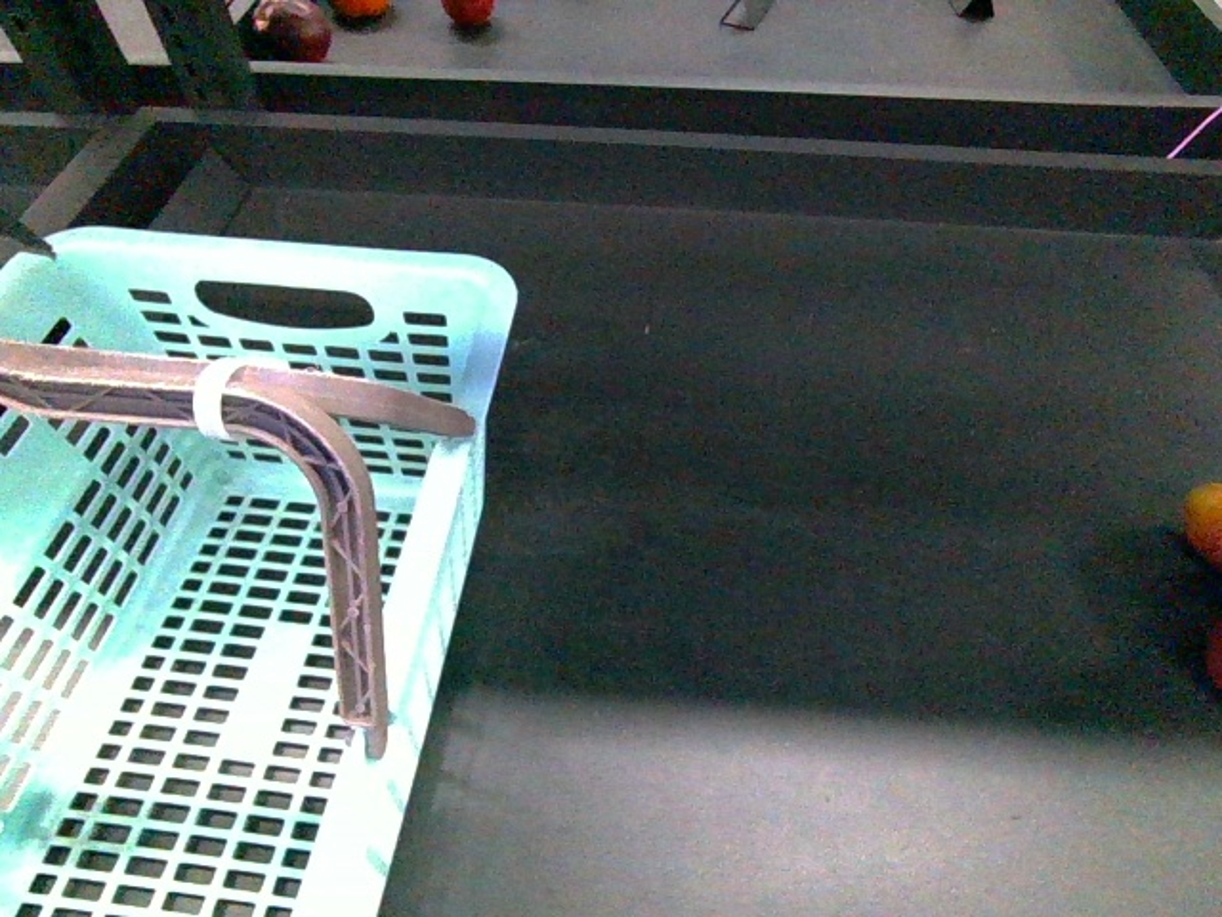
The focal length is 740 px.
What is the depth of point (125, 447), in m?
0.49
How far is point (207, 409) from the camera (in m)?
0.21
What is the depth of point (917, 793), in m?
0.44
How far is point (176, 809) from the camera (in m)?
0.43
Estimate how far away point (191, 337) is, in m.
0.48
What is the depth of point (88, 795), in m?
0.44
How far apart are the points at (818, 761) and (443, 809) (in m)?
0.23
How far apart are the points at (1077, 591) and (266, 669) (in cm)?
55.6
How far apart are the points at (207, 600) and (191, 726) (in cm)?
8.5
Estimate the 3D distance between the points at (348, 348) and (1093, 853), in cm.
53.8
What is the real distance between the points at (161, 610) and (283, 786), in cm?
15.7
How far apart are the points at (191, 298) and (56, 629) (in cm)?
21.5
